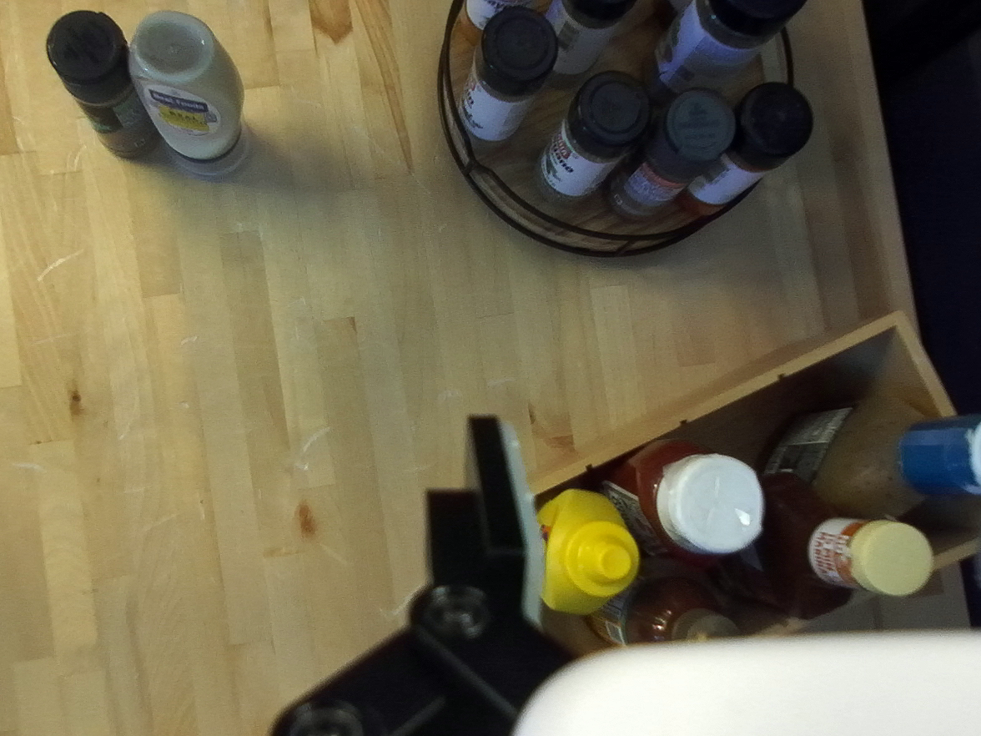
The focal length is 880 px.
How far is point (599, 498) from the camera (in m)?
0.501
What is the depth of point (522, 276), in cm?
61.8
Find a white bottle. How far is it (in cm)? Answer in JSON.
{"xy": [183, 70], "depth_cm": 47.0}
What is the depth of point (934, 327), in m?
0.844
